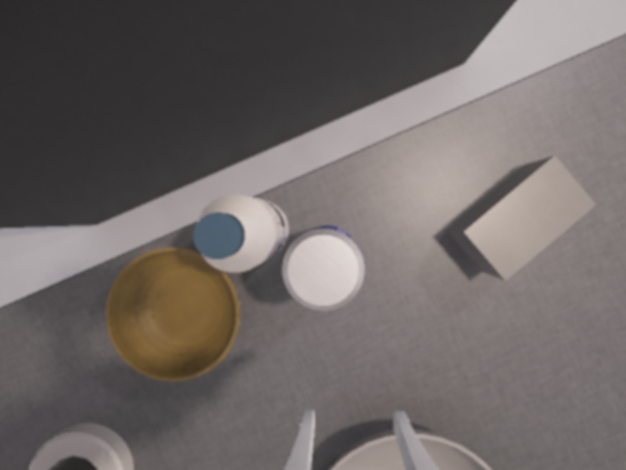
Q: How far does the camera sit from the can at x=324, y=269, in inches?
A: 10.4 in.
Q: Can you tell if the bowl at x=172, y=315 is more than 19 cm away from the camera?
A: Yes.
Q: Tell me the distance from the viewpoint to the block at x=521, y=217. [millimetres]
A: 331 mm.
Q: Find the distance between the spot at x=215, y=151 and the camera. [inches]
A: 36.0 in.
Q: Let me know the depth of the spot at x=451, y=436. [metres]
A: 0.397 m.
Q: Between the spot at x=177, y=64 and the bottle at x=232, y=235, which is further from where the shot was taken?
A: The spot at x=177, y=64.
